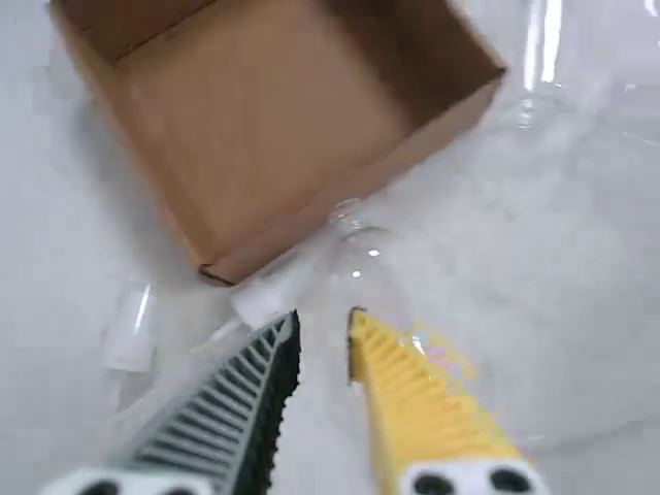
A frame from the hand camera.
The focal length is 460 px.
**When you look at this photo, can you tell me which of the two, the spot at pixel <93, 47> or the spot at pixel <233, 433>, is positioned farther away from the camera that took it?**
The spot at pixel <93, 47>.

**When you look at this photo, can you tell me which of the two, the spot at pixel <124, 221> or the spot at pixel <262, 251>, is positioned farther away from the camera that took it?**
The spot at pixel <124, 221>.

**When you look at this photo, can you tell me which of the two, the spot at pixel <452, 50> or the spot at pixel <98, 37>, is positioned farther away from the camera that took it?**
The spot at pixel <98, 37>.

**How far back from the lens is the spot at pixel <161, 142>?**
26.1 cm.

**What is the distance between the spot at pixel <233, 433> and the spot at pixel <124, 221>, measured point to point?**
19.9 cm.

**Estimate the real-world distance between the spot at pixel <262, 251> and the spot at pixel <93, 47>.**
14.9 cm.

